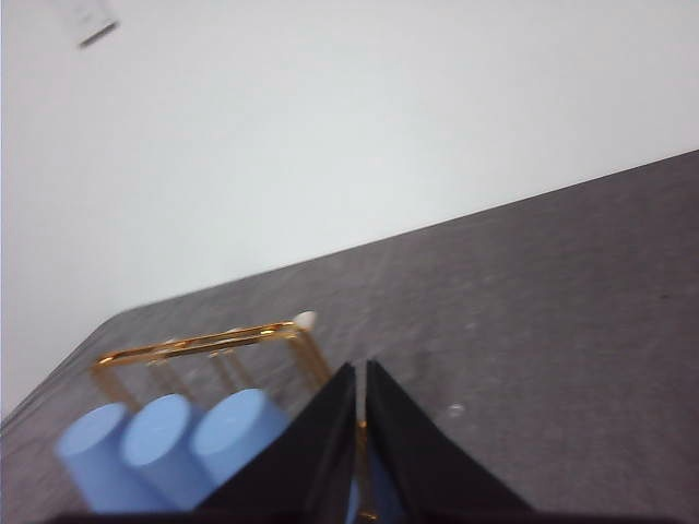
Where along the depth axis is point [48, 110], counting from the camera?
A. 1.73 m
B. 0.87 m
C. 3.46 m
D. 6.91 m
B
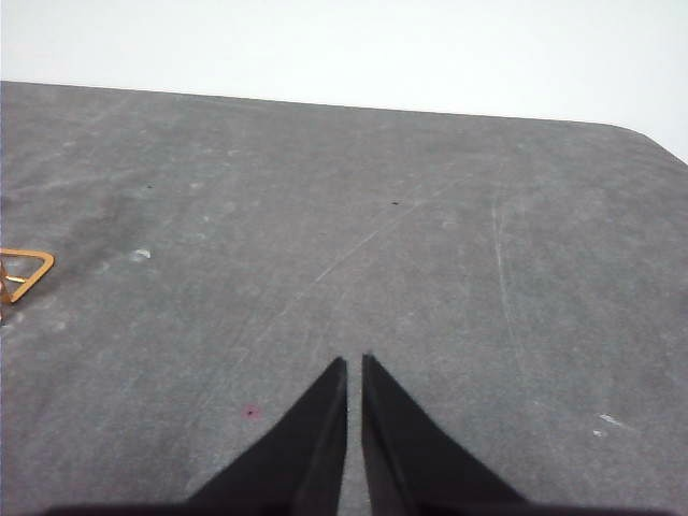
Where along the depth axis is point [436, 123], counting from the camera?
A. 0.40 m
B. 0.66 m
B
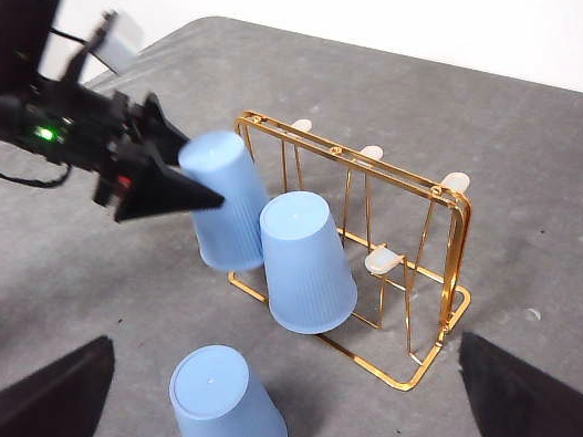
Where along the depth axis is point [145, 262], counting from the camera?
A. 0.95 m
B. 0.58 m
B
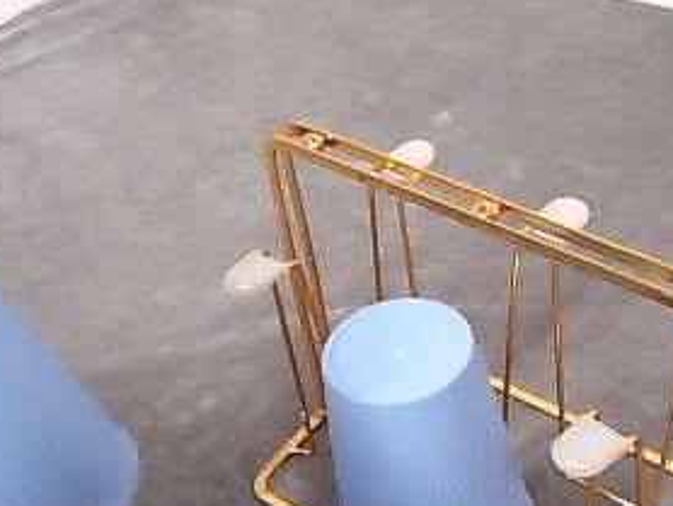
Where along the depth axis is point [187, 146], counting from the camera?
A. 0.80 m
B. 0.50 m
A
